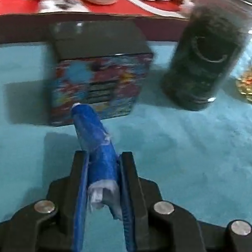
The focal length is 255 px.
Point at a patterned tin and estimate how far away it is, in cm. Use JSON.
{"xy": [98, 73], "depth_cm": 16.0}
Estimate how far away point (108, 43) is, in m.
0.16
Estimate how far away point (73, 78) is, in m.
0.16
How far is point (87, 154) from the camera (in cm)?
11.6
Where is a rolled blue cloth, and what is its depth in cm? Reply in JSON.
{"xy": [96, 147], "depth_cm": 12.1}
